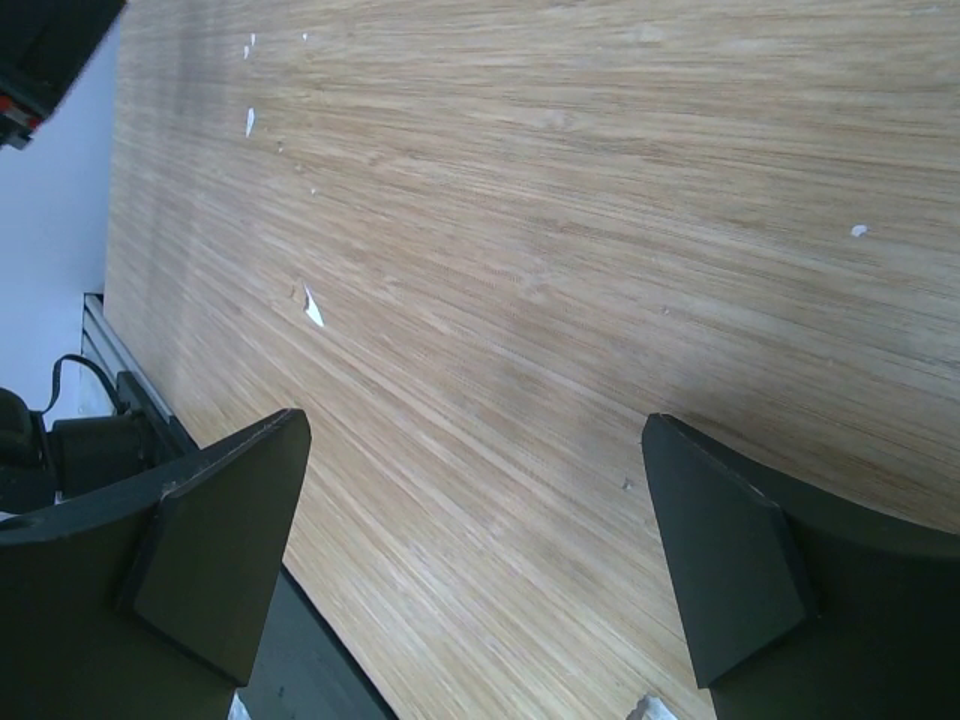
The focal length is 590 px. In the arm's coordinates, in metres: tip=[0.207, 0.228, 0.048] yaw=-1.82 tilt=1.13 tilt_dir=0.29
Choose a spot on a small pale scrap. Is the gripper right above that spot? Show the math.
Small pale scrap: at (311, 308)
Spot straight below the gripper: (564, 422)
Offset right in the picture ≈ -0.156 m
Offset up in the picture ≈ 0.044 m
Picture right, in the arm's axes = (cos(yaw), sin(yaw)) = (cos(-1.82), sin(-1.82)) = (-0.247, -0.969)
Picture up, in the arm's axes = (-sin(yaw), cos(yaw)) = (0.969, -0.247)
Move = offset right · picture right + offset up · picture up = -0.156 · (-0.247, -0.969) + 0.044 · (0.969, -0.247) = (0.081, 0.140) m
Goal = tip + move = (0.207, 0.228) + (0.081, 0.140) = (0.288, 0.368) m
Distance to move = √(0.081² + 0.140²) = 0.162 m
Lined up (within 0.02 m)? 0.162 ≥ 0.02, so no
